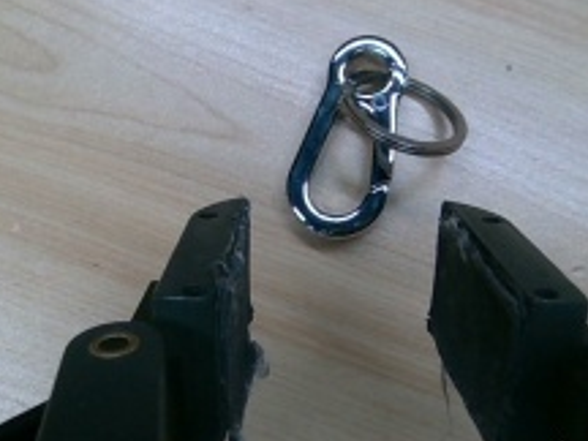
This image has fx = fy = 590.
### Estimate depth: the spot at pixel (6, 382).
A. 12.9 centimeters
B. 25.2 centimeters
A

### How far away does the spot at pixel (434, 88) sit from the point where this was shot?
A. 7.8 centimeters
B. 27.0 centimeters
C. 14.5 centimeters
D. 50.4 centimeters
C

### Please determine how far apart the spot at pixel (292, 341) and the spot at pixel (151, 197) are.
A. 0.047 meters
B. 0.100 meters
A

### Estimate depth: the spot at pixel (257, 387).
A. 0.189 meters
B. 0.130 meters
B

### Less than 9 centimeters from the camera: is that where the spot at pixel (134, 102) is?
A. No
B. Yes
A

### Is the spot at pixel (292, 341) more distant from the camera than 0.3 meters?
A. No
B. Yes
A

